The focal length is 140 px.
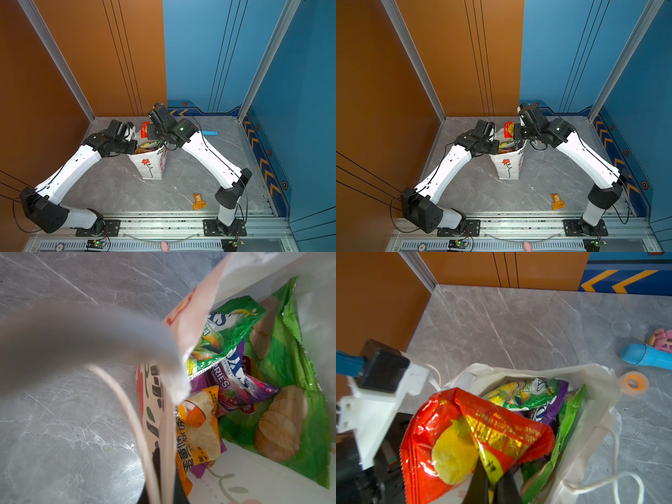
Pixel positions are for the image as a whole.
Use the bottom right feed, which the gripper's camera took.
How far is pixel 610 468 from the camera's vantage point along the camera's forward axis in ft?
1.11

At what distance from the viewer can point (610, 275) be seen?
42.1 cm

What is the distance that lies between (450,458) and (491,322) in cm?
48.5

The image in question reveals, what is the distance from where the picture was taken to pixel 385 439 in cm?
12.7

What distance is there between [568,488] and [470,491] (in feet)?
0.37

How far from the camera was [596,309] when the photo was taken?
44.1 cm

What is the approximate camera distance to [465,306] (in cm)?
54.9

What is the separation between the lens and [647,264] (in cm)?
37.8

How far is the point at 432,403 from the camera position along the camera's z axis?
3.29 inches

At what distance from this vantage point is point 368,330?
1.477 ft

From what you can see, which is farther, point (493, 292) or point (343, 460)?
point (493, 292)

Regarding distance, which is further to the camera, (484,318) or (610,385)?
(484,318)

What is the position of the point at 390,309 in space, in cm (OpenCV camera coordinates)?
(-43.3, -24.4, 49.8)

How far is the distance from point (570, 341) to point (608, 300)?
161 millimetres

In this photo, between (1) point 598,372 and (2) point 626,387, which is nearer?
(1) point 598,372

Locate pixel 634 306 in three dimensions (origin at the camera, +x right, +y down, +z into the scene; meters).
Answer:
(0.361, -0.188, 0.424)

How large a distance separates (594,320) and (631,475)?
0.37 m

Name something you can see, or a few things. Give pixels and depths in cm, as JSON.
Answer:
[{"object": "shiny red packet", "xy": [434, 426], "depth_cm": 8.0}]
